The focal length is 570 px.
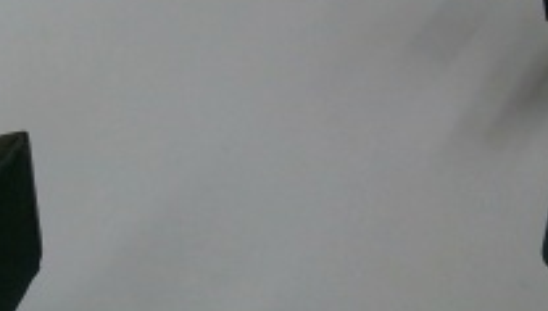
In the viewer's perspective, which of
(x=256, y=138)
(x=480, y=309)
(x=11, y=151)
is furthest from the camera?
(x=256, y=138)

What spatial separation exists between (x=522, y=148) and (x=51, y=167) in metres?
0.24

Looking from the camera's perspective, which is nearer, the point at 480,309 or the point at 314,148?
the point at 480,309

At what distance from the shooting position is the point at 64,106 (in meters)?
0.27

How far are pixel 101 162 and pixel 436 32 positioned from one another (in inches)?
8.86

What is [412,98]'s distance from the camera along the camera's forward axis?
0.32 metres

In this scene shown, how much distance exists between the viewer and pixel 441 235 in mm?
272

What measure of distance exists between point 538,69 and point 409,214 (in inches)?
6.05

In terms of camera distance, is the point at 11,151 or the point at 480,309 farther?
the point at 480,309

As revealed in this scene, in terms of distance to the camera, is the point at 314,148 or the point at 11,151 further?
the point at 314,148

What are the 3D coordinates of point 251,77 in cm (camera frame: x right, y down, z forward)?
(-1.3, -4.2, 31.0)

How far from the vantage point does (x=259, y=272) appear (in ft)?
0.79

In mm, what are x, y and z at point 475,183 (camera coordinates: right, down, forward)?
(101, 14, 296)

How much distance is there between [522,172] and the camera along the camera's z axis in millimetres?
307

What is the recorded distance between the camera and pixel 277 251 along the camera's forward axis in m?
0.25

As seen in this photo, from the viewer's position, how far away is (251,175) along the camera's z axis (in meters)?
0.27

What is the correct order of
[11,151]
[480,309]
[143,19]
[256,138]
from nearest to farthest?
[11,151], [480,309], [256,138], [143,19]

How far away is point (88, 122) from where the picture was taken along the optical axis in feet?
0.88

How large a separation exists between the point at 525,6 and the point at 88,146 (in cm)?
30.9

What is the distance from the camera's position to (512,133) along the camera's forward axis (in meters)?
0.32

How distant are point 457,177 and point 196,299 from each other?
5.84 inches

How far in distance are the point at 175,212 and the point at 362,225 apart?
0.280 feet

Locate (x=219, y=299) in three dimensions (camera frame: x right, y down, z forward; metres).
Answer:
(-0.022, 0.057, 0.228)
